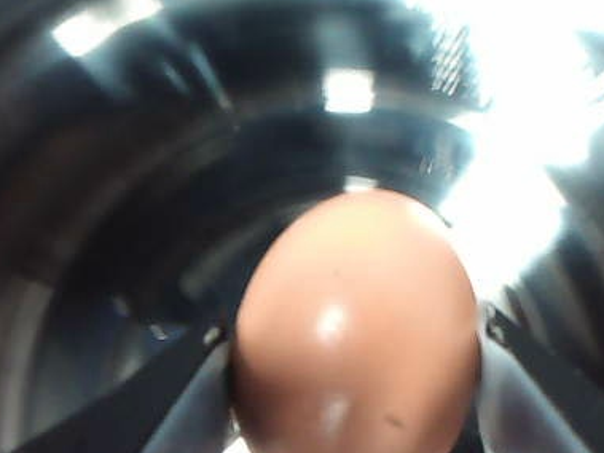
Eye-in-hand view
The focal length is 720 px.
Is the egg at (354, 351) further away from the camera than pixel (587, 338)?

no

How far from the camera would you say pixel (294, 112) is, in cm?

23.5 cm

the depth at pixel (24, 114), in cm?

20.4 cm

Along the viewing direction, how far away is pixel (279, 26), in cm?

20.3 cm

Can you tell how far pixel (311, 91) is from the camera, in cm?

22.8 cm

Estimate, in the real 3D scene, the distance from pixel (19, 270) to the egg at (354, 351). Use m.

0.156 m

